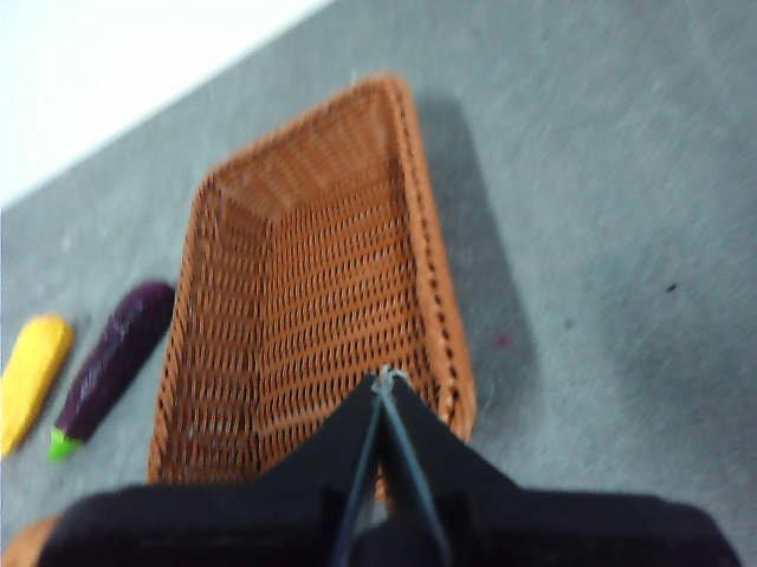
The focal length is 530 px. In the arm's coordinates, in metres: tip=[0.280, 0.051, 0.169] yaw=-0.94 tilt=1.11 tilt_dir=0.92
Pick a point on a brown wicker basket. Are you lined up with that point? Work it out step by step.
Brown wicker basket: pixel (312, 306)
Going straight down, the gripper lands at: (558, 528)
Error right in the picture ≈ -0.131 m
Error up in the picture ≈ 0.149 m
Picture right, in the arm's axes = (cos(yaw), sin(yaw)) = (cos(-0.94), sin(-0.94)) = (0.590, -0.808)
Picture up, in the arm's axes = (-sin(yaw), cos(yaw)) = (0.808, 0.590)
Move = error right × picture right + error up × picture up = -0.131 × (0.590, -0.808) + 0.149 × (0.808, 0.590) = (0.043, 0.194) m
Target = tip + move = (0.280, 0.051) + (0.043, 0.194) = (0.323, 0.245) m
Distance to move = √(0.043² + 0.194²) = 0.199 m
Lined up (within 0.02 m)? 0.199 ≥ 0.02, so no
